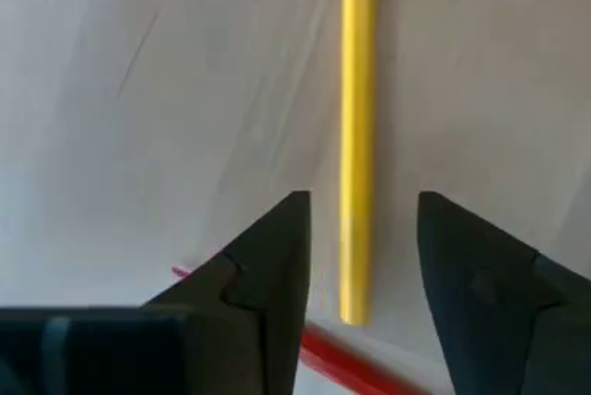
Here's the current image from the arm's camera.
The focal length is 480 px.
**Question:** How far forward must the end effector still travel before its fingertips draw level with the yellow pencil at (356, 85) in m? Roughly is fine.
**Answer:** 0.02

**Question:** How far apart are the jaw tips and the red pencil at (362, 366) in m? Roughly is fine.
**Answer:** 0.05

